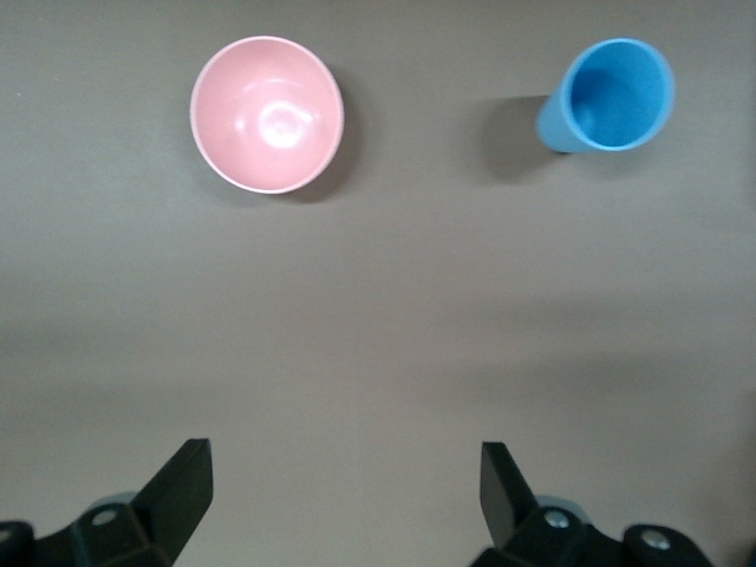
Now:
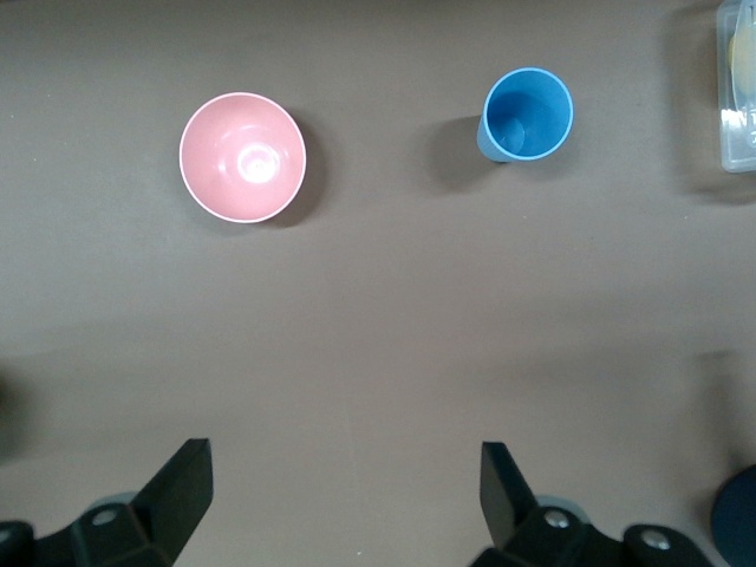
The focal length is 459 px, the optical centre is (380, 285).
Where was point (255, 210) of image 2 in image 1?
[274, 180]
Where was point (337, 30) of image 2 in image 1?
out of view
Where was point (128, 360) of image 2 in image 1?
[112, 337]
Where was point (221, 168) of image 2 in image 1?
[239, 126]
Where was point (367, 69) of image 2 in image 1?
[421, 27]
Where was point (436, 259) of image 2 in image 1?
[475, 256]
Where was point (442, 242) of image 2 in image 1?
[484, 238]
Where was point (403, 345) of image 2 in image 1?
[427, 350]
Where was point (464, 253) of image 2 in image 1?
[508, 253]
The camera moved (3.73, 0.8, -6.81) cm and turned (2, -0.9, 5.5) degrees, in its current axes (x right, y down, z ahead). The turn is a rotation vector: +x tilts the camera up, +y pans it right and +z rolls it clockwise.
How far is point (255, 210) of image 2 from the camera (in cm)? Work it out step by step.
Match in image 1: (274, 180)
Lens distortion: small
Without the rotation = (274, 180) rotated by (-2, 0.9, -5.5) degrees = (274, 207)
Shift in x = 274 - 255 = 19 px
Pixels from centre = 274 - 380 = -106 px
Depth = (focal length × move right - pixels from centre × move ahead) / shift = (459 × 3.73 - (-106) × (-6.81)) / 19 = (1712.07 - 721.86) / 19 = 990.21 / 19 = 52.1 cm
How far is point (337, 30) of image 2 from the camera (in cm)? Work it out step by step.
Match in image 1: out of view, so can't triangulate
Estimated depth ≈ 51.5 cm
